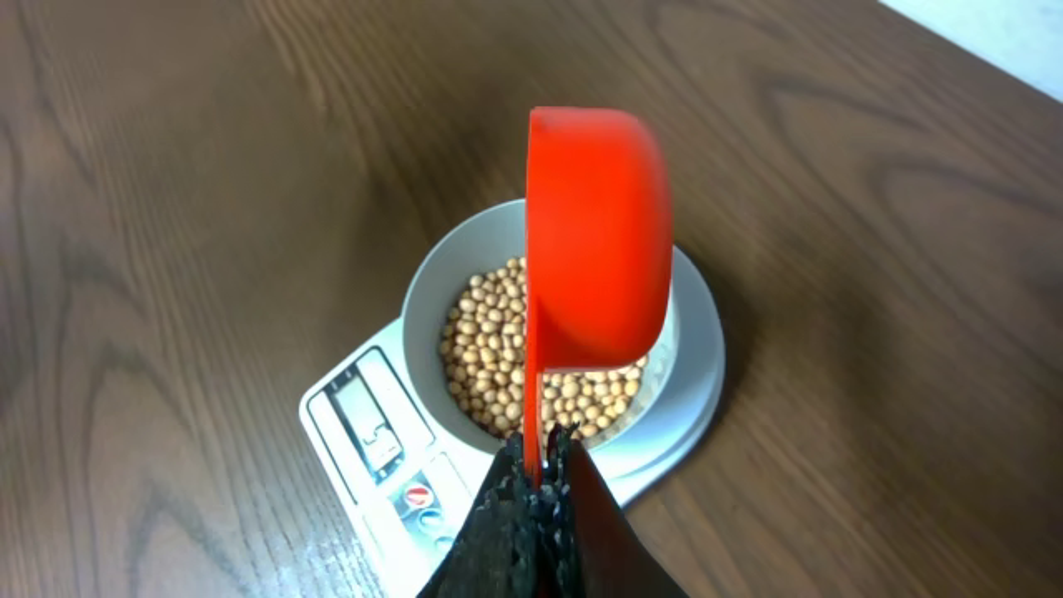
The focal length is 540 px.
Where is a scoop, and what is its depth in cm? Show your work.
Location: (600, 201)
Endpoints: (526, 296), (666, 297)
Apparent span = sqrt((666 - 526)^2 + (297 - 296)^2) = 140 px
Actual span: about 2.9 cm
Distance = focal length * actual span / apparent span = 540 * 2.9 / 140 = 11.2 cm
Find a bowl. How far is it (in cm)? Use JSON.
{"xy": [482, 243], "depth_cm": 26.4}
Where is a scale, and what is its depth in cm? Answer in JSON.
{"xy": [404, 470], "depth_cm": 28.1}
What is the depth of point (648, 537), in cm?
26.5
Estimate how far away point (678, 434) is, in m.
0.246
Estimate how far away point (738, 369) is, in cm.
28.9
